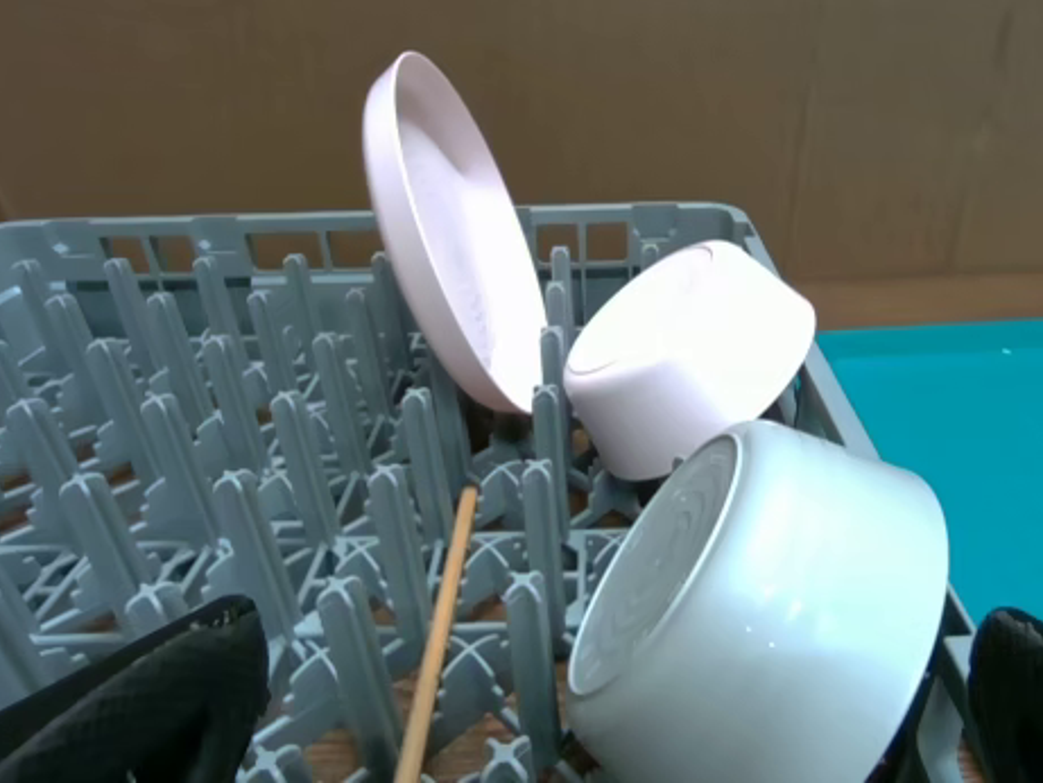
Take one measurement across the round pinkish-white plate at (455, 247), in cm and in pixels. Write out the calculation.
Real size: about 15.7 cm
Opposite edges: (389, 66), (517, 410)
Apparent size = sqrt((517 - 389)^2 + (410 - 66)^2) = 367 px
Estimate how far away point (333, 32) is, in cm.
51.8
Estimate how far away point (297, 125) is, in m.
0.552
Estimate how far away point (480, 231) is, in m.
0.428
